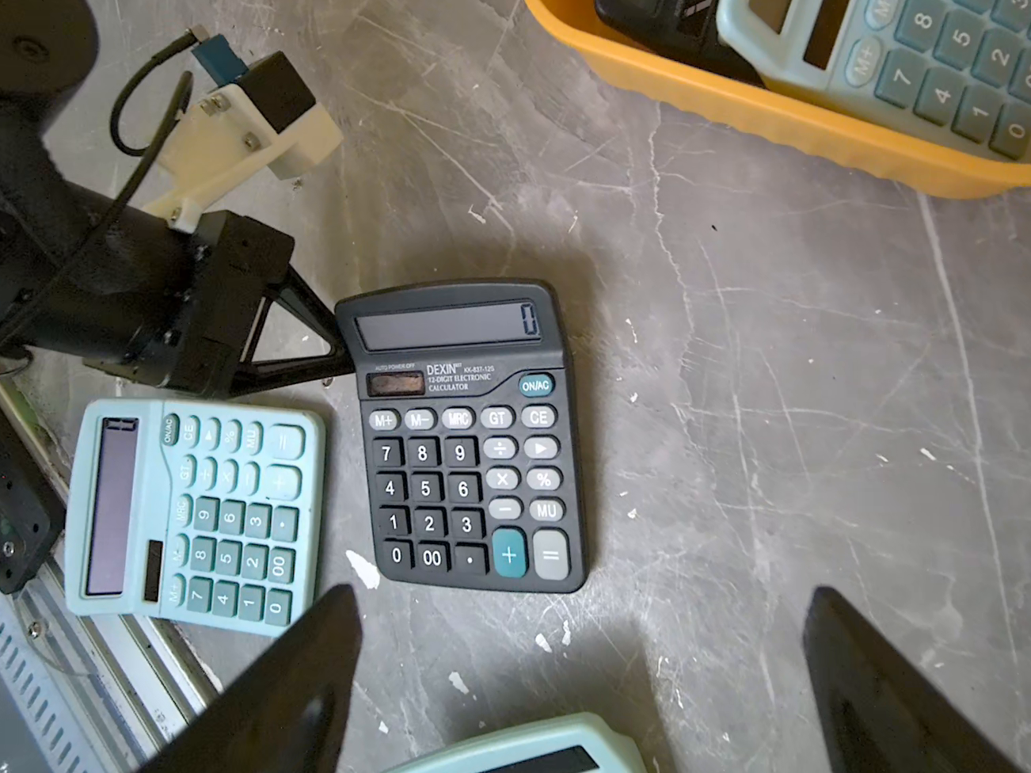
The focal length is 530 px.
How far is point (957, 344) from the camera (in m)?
0.23
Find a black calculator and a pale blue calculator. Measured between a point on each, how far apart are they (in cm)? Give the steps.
Black calculator: at (458, 352), depth ≈ 26.5 cm
Pale blue calculator: at (195, 480), depth ≈ 31.8 cm
Offset in the image plane ≈ 18.5 cm
Depth offset = 31.8 - 26.5 = 5.3 cm
Distance = √(offset in the image plane² + depth offset²) = √(18.5² + 5.3²) = 19.2 cm
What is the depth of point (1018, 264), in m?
0.23
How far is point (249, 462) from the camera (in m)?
0.31
